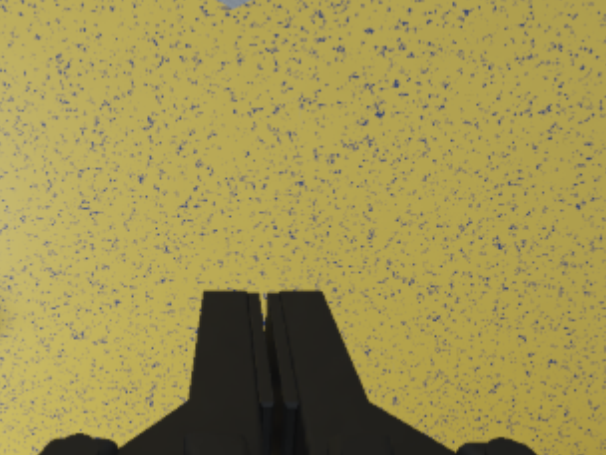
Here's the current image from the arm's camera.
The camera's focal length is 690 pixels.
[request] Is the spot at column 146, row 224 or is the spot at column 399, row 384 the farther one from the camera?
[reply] It's the spot at column 399, row 384.
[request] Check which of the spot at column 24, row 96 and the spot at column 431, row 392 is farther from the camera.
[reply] The spot at column 431, row 392 sits farther back.
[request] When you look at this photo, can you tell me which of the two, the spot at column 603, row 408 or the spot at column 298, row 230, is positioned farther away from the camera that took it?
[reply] The spot at column 603, row 408 lies farther out.
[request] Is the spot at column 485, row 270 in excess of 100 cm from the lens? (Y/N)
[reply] N
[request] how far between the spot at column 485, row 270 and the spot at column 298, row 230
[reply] Around 12.1 cm, point to point.
